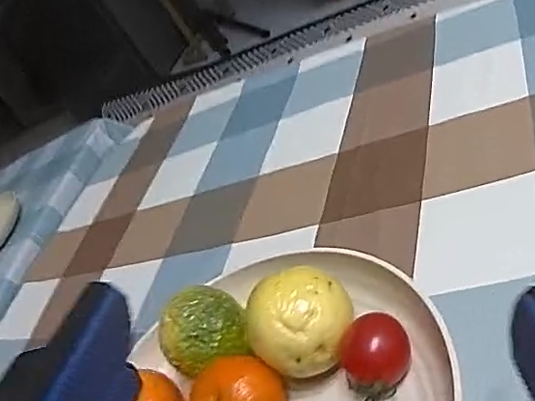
Which way, left or right, would the red tomato at (x=376, y=348) travel in the picture if someone kicked it straight away from the green-yellow bumpy fruit at (x=204, y=329)? right
If someone pokes the left side of the green-yellow bumpy fruit at (x=204, y=329) from the camera's perspective, does it slide farther or closer with respect to the red tomato at (x=376, y=348)? closer
